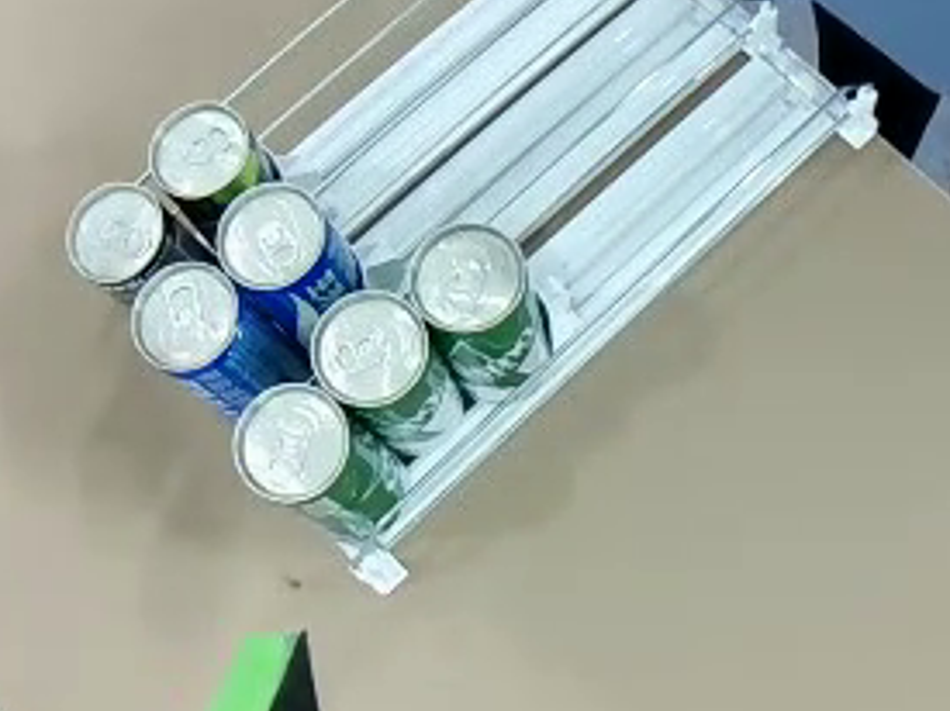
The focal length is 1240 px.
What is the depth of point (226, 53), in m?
0.733
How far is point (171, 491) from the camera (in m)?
0.653
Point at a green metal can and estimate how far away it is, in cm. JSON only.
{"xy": [374, 360], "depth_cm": 52.6}
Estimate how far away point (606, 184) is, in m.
0.692
